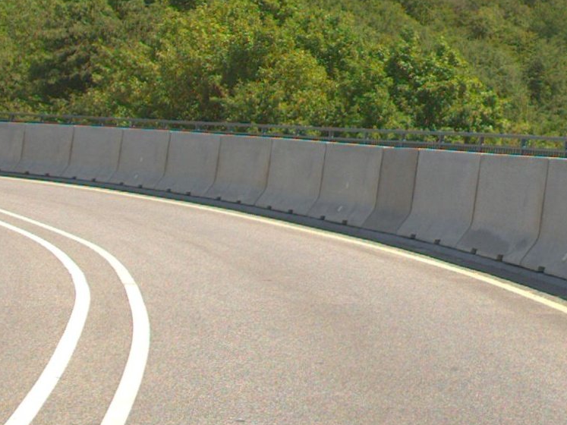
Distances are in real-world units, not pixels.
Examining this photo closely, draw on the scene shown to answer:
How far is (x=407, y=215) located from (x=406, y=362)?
17675 mm

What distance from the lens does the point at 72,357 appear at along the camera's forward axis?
17.1 metres

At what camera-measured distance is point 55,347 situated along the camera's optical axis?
57.9ft

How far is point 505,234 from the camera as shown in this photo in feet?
95.3

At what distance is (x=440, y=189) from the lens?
3332cm

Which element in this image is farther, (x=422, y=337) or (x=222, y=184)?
(x=222, y=184)

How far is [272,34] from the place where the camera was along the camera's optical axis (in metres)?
64.8

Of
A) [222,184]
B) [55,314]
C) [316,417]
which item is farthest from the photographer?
[222,184]

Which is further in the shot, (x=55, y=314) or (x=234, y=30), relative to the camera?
(x=234, y=30)

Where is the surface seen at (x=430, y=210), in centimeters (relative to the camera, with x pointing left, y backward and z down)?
(-190, -3357, -2)

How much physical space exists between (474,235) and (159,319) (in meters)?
11.0

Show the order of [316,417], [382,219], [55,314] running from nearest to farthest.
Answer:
1. [316,417]
2. [55,314]
3. [382,219]

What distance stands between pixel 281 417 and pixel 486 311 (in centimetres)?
789

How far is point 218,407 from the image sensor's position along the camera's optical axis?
47.1ft

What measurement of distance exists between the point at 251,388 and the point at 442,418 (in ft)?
5.61

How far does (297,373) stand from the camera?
16.2 m

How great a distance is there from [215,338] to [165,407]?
4.44 meters

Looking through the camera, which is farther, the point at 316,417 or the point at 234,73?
the point at 234,73

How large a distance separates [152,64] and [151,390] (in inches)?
2170

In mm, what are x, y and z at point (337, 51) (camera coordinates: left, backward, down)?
(-1399, -67245, -4122)

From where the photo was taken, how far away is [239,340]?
18632 mm

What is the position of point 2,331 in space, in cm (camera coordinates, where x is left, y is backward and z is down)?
(202, -1893, 85)

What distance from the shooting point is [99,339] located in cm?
1848
